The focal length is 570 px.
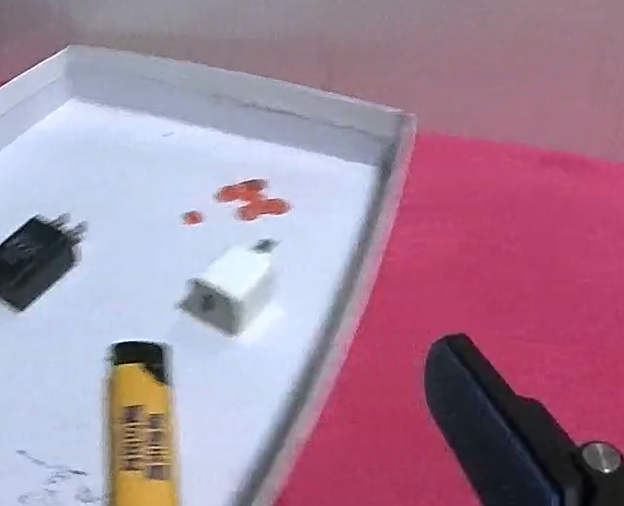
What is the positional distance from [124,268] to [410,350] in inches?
5.60

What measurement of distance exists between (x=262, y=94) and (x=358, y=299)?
0.181 meters

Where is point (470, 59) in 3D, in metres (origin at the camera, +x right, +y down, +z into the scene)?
(0.111, -0.124, 0.356)

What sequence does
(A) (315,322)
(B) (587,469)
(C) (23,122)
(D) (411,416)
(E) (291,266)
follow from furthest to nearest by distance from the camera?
(C) (23,122) → (E) (291,266) → (A) (315,322) → (D) (411,416) → (B) (587,469)

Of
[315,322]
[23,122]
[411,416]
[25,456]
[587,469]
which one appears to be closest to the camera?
[587,469]

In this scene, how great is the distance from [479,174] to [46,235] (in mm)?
265

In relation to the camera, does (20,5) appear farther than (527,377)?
Yes

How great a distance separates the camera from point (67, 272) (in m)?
0.262

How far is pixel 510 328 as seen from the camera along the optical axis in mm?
264

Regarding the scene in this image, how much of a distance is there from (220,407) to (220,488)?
0.037 meters

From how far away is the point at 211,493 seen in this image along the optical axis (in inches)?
7.59

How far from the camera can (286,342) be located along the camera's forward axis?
249 millimetres

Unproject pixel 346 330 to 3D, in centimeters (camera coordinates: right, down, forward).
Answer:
(1.3, 2.9, 20.8)

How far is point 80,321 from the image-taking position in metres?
0.241

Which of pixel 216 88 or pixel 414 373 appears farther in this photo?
pixel 216 88

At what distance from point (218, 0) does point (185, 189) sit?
0.134m

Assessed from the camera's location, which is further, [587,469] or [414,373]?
[414,373]

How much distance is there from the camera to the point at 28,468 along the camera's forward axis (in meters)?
0.185

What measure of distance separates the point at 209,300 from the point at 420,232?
0.131 meters

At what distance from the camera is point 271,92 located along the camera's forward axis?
1.135 ft

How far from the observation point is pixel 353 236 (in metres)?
0.305

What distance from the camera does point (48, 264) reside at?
241 mm

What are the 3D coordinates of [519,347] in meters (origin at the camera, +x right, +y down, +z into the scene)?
(0.100, 0.046, 0.256)
